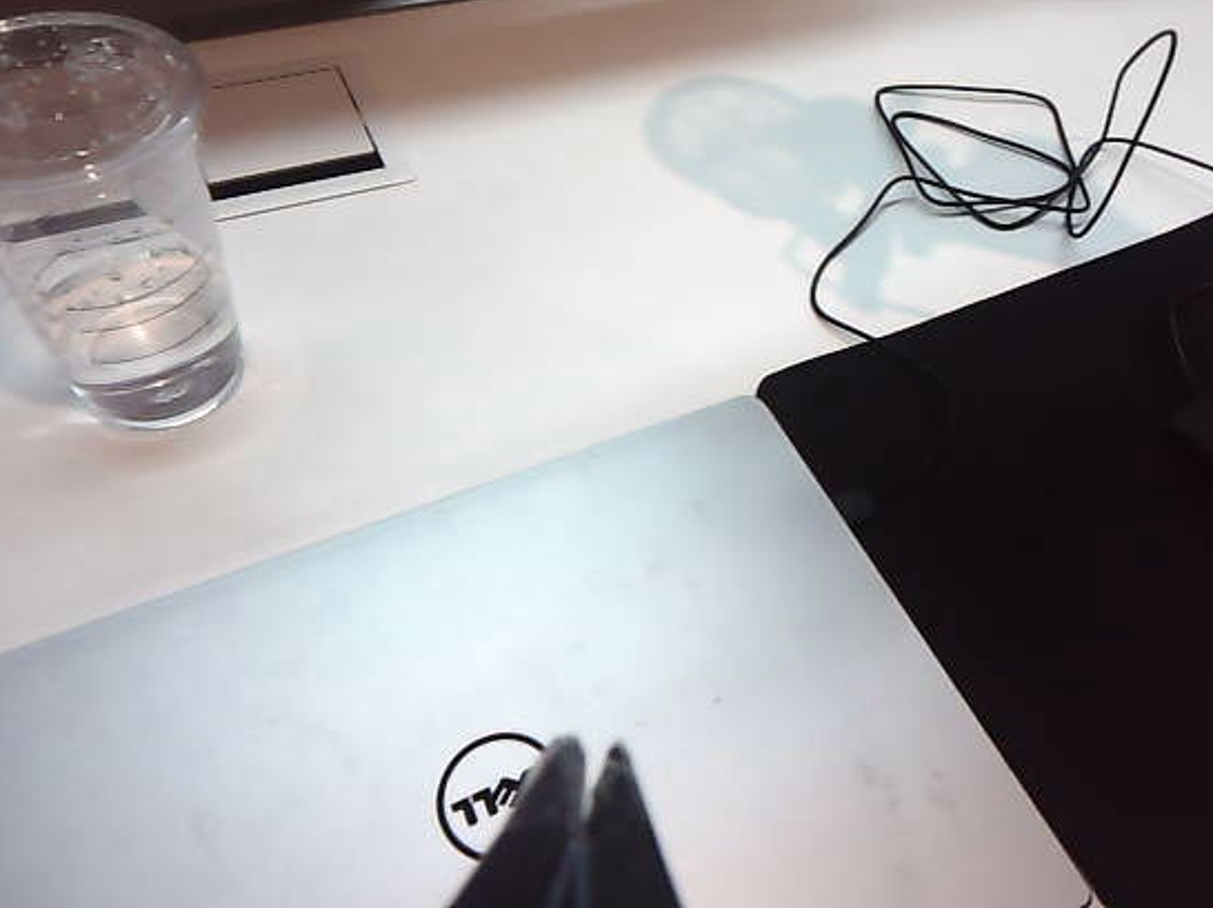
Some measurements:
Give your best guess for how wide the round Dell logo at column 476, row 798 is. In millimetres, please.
26 mm
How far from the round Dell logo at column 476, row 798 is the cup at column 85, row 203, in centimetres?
22.9 cm
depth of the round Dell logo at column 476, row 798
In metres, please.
0.330 m
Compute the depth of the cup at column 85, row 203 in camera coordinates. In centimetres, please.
32.4 cm
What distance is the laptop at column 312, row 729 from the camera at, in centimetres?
33.8 cm
